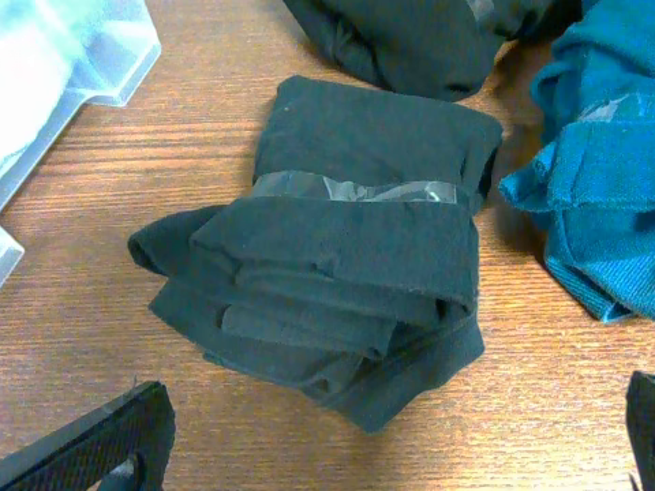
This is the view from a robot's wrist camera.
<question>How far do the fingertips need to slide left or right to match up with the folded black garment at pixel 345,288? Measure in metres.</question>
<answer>It's 0.013 meters to the left.</answer>
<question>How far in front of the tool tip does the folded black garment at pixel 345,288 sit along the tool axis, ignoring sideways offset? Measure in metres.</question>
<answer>0.069 meters or so.</answer>
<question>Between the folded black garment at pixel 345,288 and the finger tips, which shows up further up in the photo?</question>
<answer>The folded black garment at pixel 345,288 is further up in the photo.</answer>
